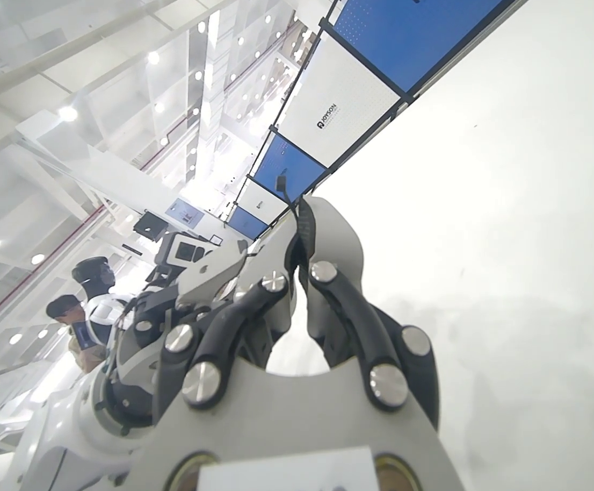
The white table at (x=520, y=215) appears at a camera distance of 0.5 ft.
The distance separating point (x=209, y=180) and the white table at (x=520, y=215) is roughly 29.4 ft.
Measured point to point, point (x=199, y=97) and point (x=449, y=287) are 31.5 ft apart.
Of point (x=199, y=97) and point (x=397, y=57), the camera is farther from point (x=199, y=97).
